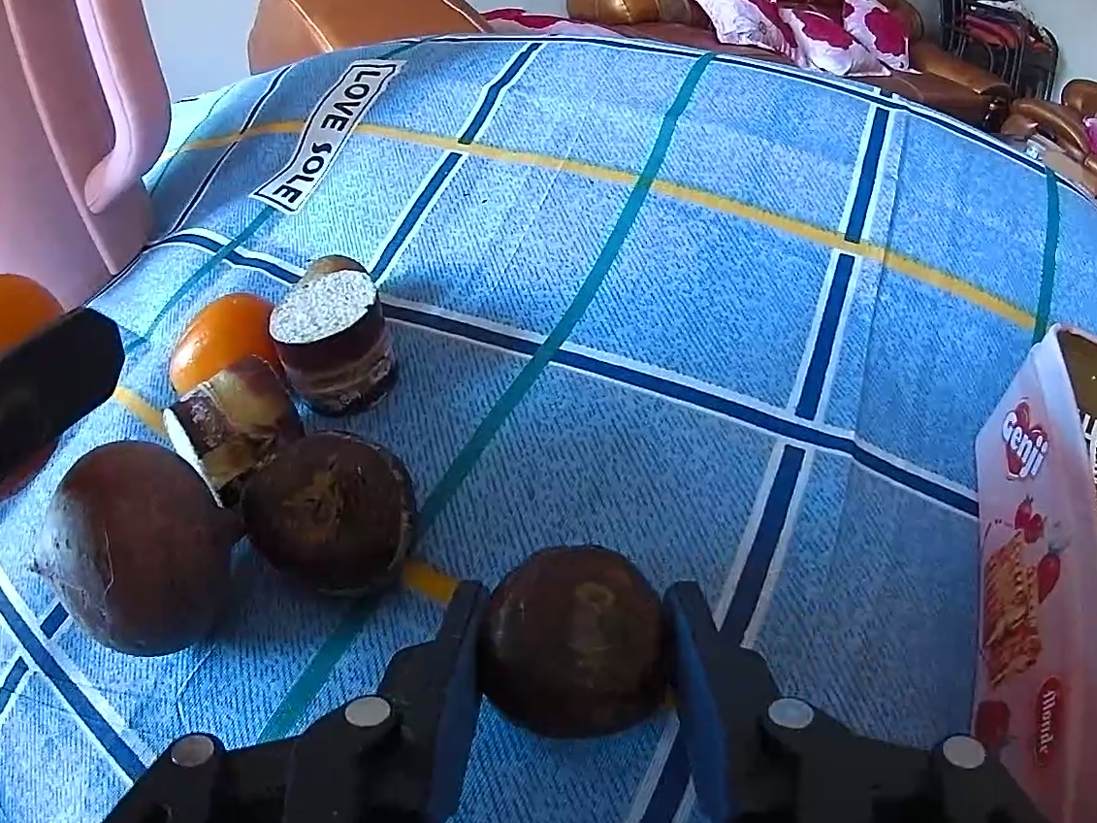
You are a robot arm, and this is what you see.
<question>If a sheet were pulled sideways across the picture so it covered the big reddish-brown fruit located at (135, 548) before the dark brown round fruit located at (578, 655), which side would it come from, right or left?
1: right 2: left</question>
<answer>2</answer>
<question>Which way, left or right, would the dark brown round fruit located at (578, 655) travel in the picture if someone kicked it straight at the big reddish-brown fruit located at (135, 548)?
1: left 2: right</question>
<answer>1</answer>
